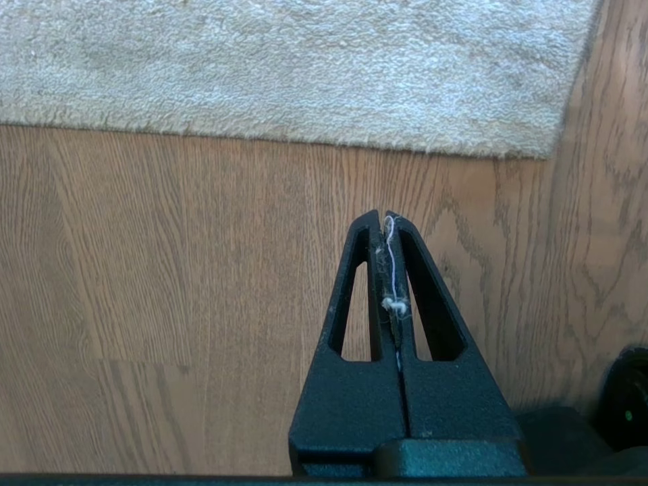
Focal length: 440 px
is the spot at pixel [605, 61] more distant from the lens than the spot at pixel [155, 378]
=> No.
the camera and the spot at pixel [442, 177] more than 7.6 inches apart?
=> Yes.
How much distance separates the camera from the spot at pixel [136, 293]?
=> 19.9 inches.
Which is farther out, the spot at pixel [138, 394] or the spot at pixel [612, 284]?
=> The spot at pixel [138, 394].
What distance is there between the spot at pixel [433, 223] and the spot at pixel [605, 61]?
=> 8.2 inches.
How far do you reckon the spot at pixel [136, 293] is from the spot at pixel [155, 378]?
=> 4.9 inches.
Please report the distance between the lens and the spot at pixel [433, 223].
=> 17.5 inches.
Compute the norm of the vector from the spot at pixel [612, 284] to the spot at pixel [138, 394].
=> 23.1 inches.
